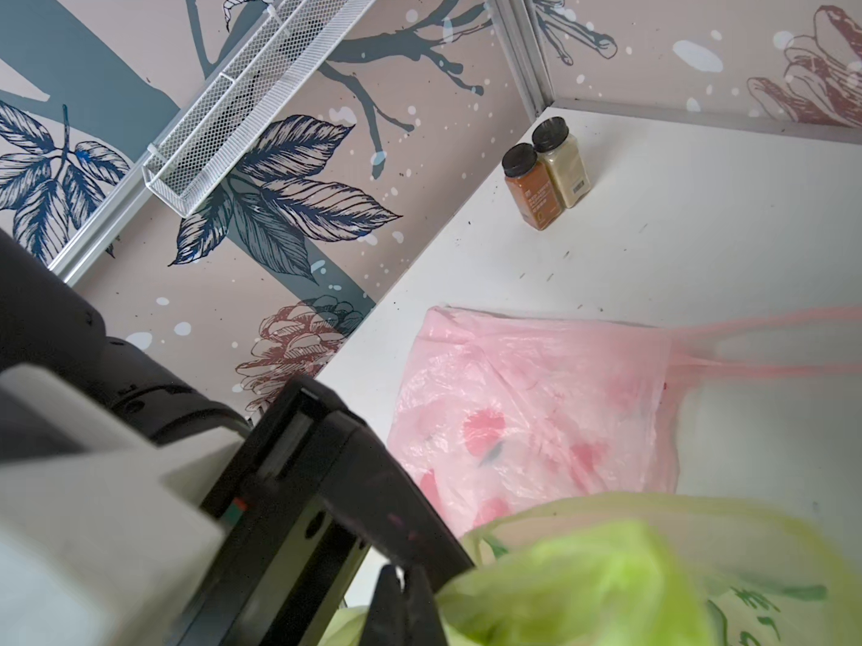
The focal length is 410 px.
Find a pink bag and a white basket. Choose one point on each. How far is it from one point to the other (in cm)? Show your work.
Pink bag: pixel (535, 407), depth ≈ 46.9 cm
White basket: pixel (308, 22), depth ≈ 49.7 cm
Offset in the image plane ≈ 50.8 cm
Depth offset = 49.7 - 46.9 = 2.8 cm
Straight-line distance = sqrt(offset in the image plane^2 + depth offset^2) = sqrt(50.8^2 + 2.8^2) = 50.9 cm
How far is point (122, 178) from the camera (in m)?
0.525
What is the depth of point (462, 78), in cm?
67.7
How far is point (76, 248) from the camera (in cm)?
50.9
